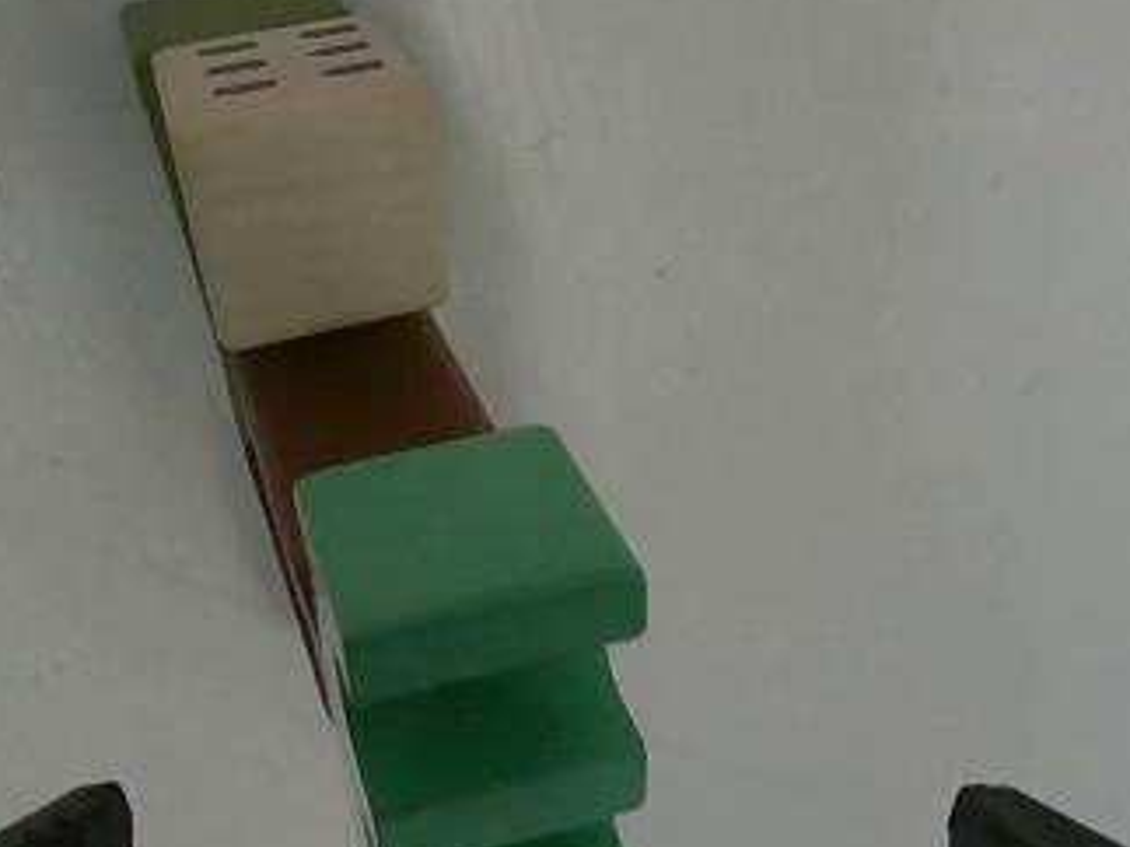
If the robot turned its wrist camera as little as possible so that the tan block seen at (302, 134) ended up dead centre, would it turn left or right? left
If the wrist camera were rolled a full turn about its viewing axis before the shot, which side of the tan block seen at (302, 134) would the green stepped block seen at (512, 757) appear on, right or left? right
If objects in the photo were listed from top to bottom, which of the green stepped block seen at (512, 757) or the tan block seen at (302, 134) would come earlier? the tan block
